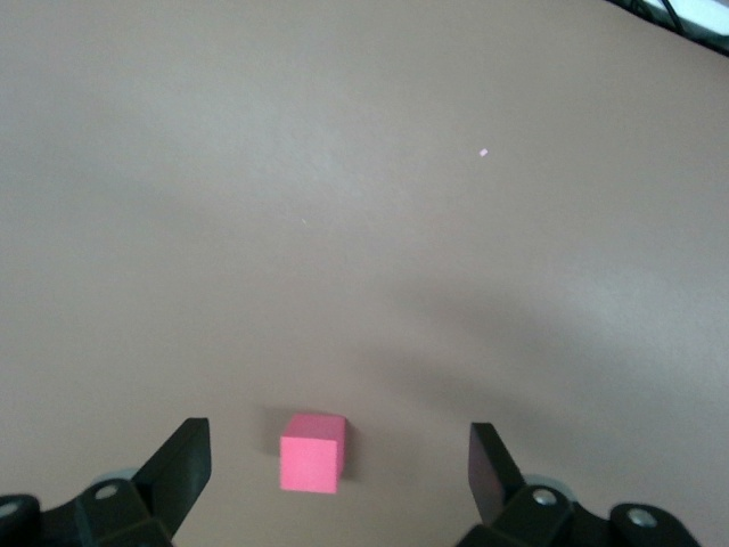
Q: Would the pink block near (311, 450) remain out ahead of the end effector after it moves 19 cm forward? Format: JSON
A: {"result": true}
